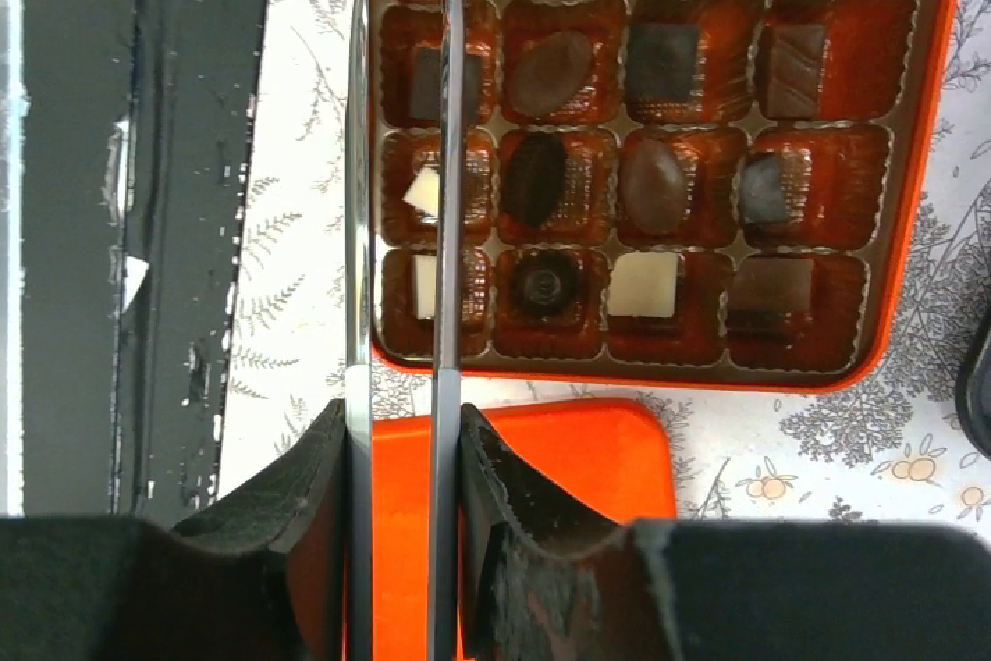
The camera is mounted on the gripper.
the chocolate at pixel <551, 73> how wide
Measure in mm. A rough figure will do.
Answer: 25 millimeters
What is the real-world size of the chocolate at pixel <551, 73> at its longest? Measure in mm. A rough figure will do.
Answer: 37 millimeters
